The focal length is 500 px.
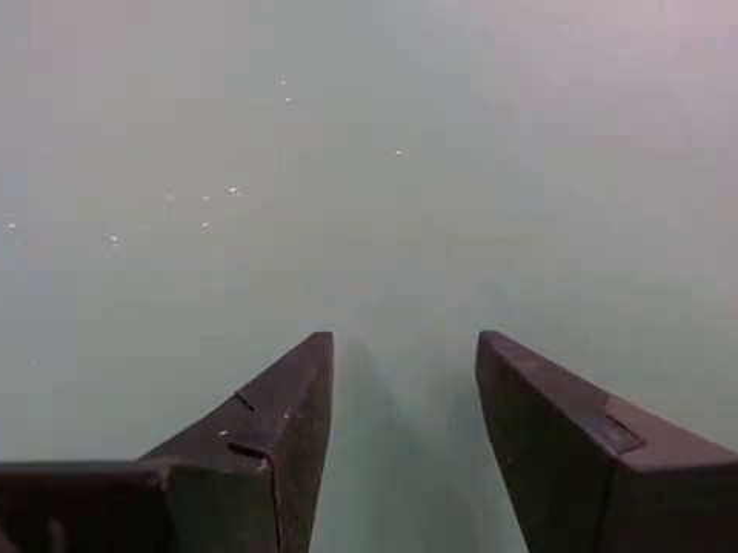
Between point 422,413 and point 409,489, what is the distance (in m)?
0.017

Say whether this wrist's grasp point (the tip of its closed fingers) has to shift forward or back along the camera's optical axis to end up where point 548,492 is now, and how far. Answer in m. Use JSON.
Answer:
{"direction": "back", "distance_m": 0.032}

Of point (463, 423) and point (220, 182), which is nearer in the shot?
point (463, 423)

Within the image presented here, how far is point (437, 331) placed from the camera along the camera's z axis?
122 mm

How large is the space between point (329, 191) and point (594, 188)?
0.233ft

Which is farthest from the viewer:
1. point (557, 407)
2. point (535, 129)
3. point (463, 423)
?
point (535, 129)

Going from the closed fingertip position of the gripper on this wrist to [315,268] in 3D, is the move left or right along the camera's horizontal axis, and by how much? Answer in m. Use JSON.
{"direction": "left", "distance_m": 0.026}

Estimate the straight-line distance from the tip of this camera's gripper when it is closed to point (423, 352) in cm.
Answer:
1.2

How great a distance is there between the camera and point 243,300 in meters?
0.136

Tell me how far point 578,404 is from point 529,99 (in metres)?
0.099

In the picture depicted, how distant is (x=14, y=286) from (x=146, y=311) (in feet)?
0.159

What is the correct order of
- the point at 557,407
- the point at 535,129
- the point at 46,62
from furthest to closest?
1. the point at 46,62
2. the point at 535,129
3. the point at 557,407

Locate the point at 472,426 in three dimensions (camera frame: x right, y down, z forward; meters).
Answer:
(0.023, 0.034, 0.112)

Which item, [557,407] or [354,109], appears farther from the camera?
[354,109]

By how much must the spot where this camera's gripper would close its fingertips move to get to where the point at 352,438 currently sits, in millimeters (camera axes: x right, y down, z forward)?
(-15, 20, 7)

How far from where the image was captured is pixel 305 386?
78mm

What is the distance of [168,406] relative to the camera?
128 millimetres

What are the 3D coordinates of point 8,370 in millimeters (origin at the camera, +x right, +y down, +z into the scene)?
(-103, 27, 141)

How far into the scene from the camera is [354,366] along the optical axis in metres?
0.123

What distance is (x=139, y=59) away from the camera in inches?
7.07

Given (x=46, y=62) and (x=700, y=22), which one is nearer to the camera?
(x=700, y=22)

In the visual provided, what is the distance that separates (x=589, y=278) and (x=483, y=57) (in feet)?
0.250

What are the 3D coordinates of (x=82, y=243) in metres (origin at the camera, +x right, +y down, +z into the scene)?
(-0.088, -0.010, 0.153)

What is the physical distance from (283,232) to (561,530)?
9.9 centimetres

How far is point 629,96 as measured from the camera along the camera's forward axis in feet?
0.445

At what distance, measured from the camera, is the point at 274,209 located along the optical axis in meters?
0.144

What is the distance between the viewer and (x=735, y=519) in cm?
4.3
